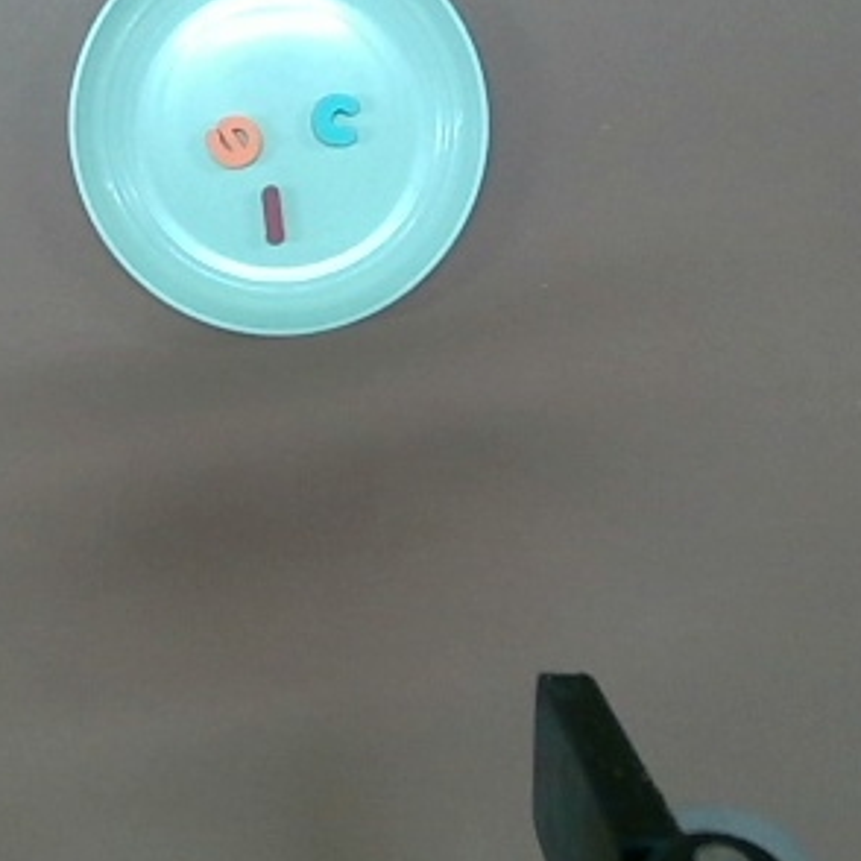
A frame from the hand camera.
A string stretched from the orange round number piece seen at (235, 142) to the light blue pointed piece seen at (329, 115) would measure 4.7 cm.
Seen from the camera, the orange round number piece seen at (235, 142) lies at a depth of 55.2 cm.
